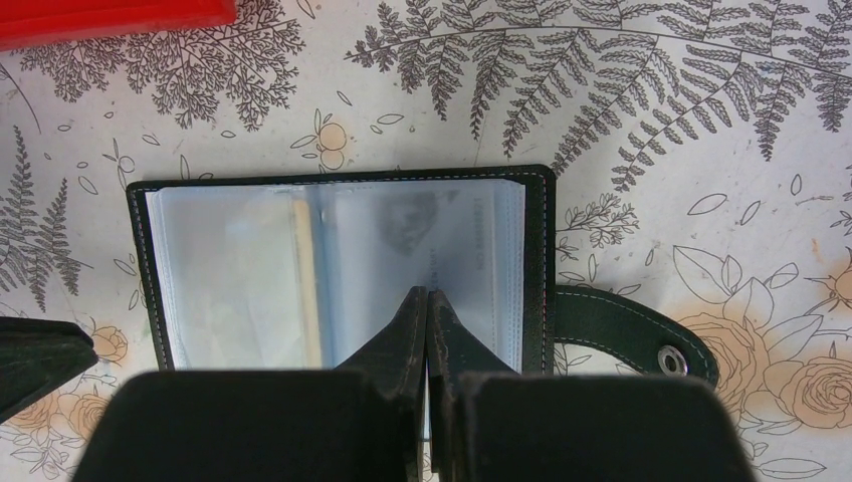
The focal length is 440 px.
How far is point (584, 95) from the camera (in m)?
0.140
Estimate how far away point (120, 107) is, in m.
0.165
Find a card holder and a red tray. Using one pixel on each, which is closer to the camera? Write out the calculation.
Card holder: pixel (285, 260), depth ≈ 15.9 cm
Red tray: pixel (39, 22), depth ≈ 12.7 cm
Depths: 12.7 < 15.9
Closer to the camera: red tray
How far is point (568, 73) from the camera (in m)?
0.140
